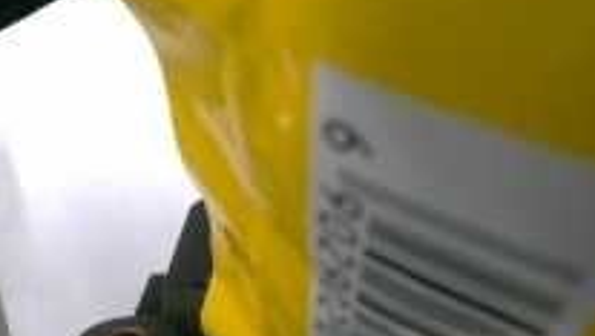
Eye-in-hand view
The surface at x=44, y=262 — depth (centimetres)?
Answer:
25.8 cm
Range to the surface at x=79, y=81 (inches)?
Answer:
12.9 in
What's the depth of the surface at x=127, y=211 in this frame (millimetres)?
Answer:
264 mm
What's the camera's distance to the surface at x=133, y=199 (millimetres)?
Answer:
267 mm
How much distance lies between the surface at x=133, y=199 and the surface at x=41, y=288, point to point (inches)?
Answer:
2.1 in
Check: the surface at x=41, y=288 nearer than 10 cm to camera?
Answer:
no
